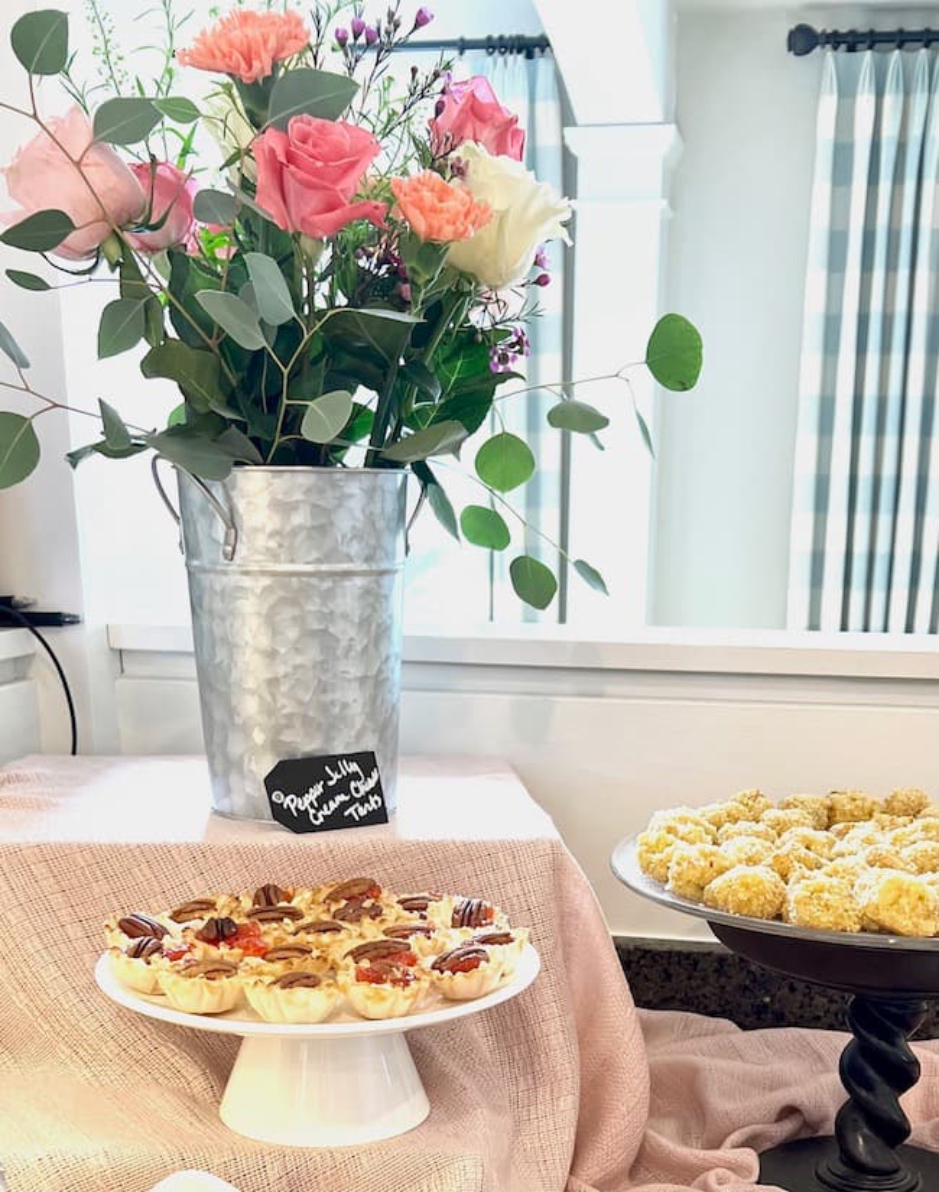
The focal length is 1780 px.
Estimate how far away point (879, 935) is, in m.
0.949
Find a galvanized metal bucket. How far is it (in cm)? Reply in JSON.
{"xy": [293, 619], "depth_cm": 110.0}
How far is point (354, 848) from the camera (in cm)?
108.1
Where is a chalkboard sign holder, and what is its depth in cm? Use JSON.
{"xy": [327, 792], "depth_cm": 110.0}
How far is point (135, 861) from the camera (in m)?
1.063
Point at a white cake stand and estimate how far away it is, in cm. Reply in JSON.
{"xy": [319, 1067], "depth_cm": 95.0}
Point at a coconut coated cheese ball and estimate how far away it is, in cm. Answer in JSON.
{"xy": [747, 892], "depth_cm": 98.0}
